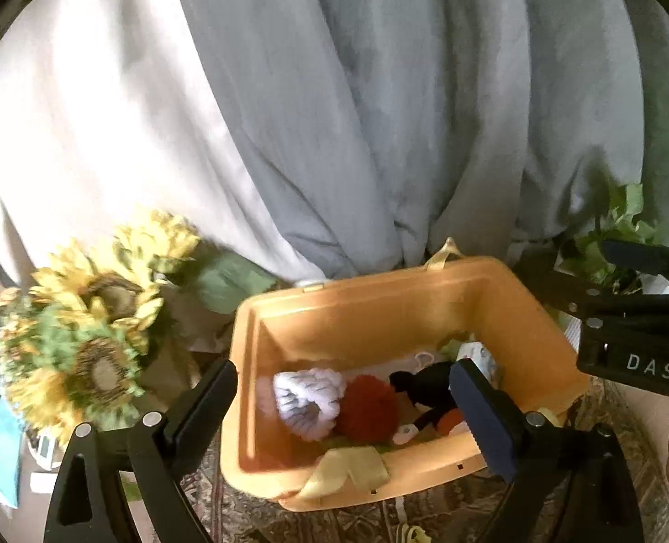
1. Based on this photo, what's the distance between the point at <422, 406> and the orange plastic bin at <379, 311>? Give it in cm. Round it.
approx. 11 cm
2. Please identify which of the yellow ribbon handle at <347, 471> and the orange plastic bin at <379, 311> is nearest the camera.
the yellow ribbon handle
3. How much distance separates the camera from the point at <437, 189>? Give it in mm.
approx. 301 mm
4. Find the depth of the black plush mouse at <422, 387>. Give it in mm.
approx. 265 mm
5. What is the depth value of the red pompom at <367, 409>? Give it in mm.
approx. 247 mm
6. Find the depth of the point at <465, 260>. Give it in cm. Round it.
approx. 29 cm
